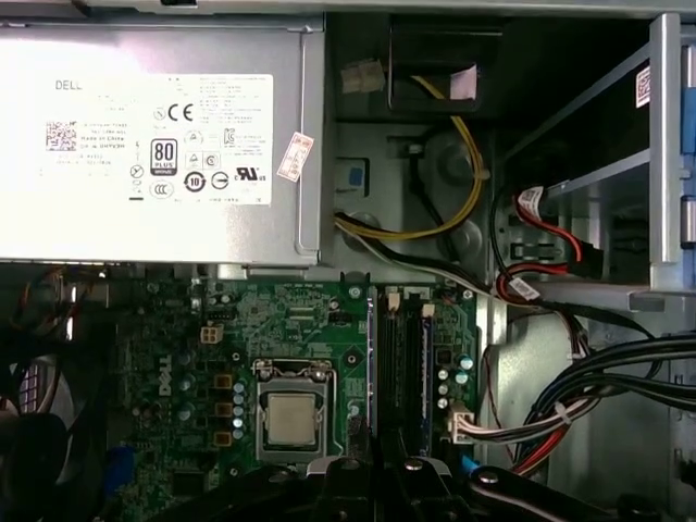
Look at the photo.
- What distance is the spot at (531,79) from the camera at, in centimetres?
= 20
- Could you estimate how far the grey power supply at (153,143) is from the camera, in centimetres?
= 14
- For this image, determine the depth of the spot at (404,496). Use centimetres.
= 9
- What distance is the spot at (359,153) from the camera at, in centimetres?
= 29
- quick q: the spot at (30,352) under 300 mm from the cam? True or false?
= true
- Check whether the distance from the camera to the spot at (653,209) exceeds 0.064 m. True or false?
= true
